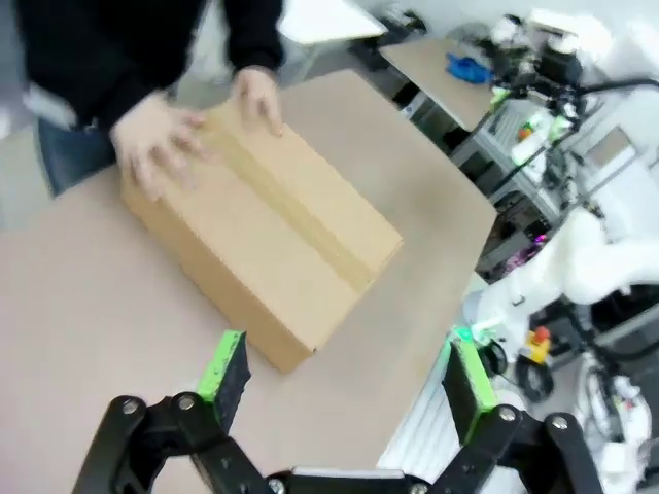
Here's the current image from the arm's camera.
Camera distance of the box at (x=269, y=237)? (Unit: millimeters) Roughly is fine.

453mm.

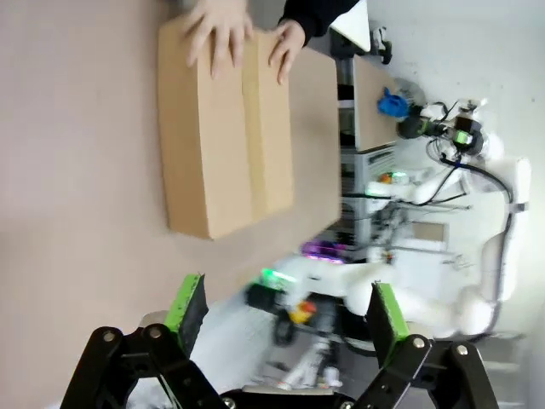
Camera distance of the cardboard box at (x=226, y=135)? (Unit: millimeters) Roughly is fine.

467mm.

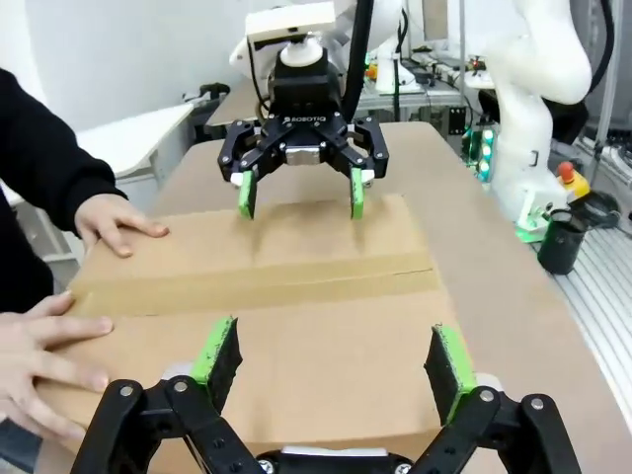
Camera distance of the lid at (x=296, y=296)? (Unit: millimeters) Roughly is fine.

258mm.

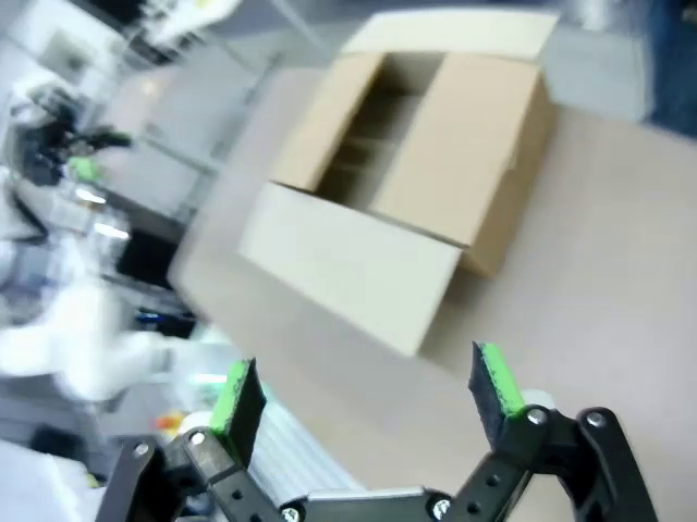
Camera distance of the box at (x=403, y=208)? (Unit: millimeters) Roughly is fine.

440mm.

